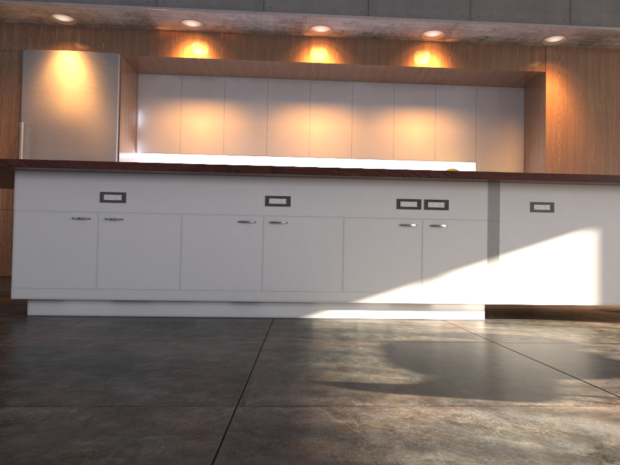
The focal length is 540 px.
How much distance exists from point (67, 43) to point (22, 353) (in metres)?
4.43

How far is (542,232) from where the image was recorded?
355 cm

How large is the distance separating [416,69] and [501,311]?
291cm

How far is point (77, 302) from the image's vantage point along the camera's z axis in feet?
11.2

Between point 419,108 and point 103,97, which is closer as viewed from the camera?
point 103,97

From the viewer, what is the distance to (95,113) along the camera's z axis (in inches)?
213

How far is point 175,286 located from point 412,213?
1589 millimetres

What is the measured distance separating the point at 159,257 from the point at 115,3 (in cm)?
300

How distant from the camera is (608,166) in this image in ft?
19.0

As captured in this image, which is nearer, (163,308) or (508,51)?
(163,308)

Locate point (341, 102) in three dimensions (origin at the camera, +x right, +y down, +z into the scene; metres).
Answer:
(0.10, -1.64, 6.18)

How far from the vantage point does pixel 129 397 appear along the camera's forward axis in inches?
58.2

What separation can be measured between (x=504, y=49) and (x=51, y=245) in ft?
15.8

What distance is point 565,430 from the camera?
1254mm

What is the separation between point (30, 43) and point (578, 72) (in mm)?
5729

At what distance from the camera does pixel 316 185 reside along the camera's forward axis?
347cm

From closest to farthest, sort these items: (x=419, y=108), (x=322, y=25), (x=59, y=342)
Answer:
(x=59, y=342) < (x=322, y=25) < (x=419, y=108)

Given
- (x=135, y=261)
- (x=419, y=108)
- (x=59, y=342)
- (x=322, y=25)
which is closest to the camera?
(x=59, y=342)

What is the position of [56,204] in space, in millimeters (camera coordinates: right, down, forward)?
(-1733, -246, 3363)

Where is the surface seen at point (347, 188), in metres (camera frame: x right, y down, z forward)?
(0.10, -0.36, 3.48)

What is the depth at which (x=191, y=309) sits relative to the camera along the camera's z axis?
3.46m

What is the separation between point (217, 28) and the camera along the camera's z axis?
17.9ft
